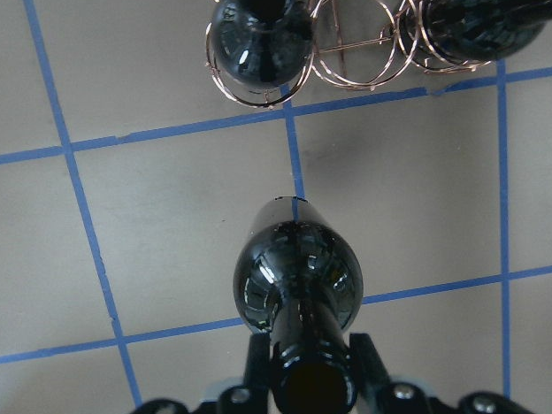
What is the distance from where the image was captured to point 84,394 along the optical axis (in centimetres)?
52.1

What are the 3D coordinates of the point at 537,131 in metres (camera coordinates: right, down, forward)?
(0.296, -0.086, 0.457)

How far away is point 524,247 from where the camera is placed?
0.491 metres

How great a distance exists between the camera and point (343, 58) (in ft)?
1.410

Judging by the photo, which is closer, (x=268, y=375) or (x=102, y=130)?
(x=268, y=375)

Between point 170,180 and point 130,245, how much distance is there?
0.090 meters

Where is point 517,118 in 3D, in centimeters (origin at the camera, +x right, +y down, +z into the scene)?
(27.1, -10.0, 45.2)

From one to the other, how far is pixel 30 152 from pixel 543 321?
0.648 metres

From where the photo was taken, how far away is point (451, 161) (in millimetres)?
462

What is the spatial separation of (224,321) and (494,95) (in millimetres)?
407

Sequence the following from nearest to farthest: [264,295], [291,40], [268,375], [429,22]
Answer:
[268,375], [264,295], [291,40], [429,22]

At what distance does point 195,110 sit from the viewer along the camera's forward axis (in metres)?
0.439

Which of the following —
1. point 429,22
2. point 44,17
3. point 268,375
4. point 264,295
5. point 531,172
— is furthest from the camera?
point 531,172

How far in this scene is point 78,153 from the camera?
0.445 metres

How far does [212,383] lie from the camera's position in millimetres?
523

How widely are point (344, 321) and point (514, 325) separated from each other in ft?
1.389

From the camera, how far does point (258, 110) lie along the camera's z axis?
441 mm

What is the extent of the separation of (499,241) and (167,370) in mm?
438

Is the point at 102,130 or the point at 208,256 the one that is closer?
the point at 102,130

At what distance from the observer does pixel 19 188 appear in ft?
1.486

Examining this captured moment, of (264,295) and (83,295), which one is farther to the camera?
(83,295)

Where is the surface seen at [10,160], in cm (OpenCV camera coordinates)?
(-28.8, -5.0, 44.5)

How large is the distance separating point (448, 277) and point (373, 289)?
0.307ft
